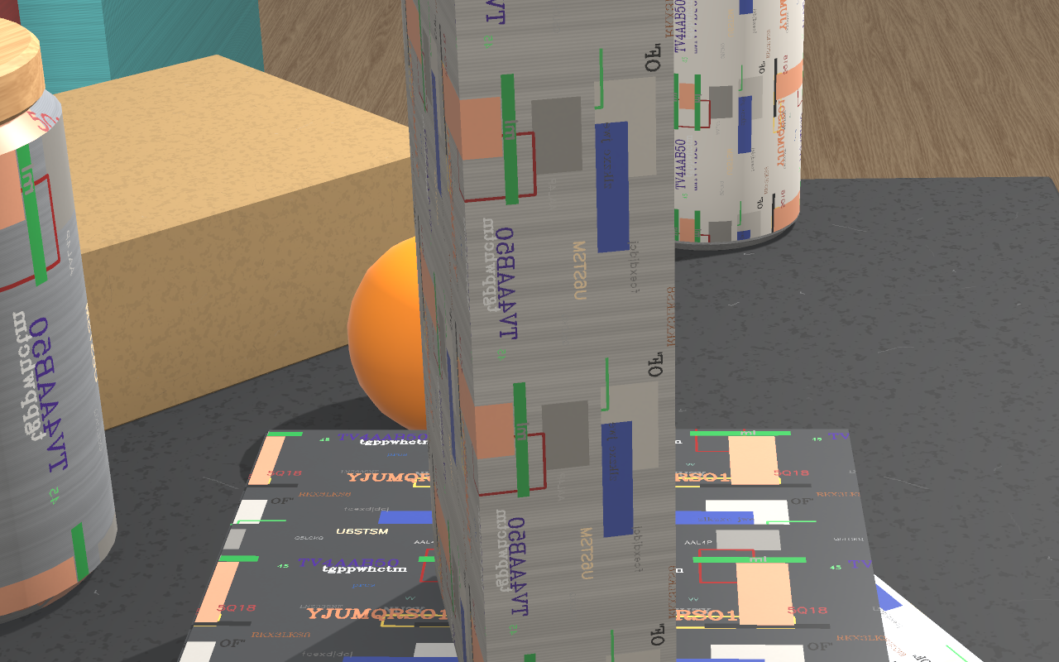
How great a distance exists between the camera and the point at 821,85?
9.916 feet

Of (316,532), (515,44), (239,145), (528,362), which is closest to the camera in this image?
(515,44)

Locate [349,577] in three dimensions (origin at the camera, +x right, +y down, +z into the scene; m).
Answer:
(-0.042, 0.058, 0.479)

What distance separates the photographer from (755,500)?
0.506 meters

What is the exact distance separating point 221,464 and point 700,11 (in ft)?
0.817

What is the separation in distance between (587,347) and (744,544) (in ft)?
0.455

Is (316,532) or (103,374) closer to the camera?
(316,532)

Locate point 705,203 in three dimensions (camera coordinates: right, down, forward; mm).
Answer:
(67, -49, 781)

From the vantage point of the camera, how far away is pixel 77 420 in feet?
1.833

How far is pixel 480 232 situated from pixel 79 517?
25.4 cm

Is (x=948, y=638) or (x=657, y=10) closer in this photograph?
(x=657, y=10)

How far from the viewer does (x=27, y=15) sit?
71.99 inches

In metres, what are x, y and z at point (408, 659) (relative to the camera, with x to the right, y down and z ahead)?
(-0.026, 0.072, 0.447)

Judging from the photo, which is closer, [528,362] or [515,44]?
[515,44]

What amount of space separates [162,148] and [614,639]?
39.1 cm

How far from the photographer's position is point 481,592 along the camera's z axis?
38.3 centimetres

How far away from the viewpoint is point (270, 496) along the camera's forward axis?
51.6 centimetres

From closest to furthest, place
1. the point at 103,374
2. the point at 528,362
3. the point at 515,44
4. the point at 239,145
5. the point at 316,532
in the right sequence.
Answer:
the point at 515,44, the point at 528,362, the point at 316,532, the point at 103,374, the point at 239,145

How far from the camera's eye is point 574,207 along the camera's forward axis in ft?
1.154

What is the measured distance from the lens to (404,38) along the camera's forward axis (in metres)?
0.422

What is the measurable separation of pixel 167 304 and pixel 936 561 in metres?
0.261

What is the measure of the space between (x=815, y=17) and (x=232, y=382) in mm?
2771

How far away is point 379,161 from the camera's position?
27.91 inches
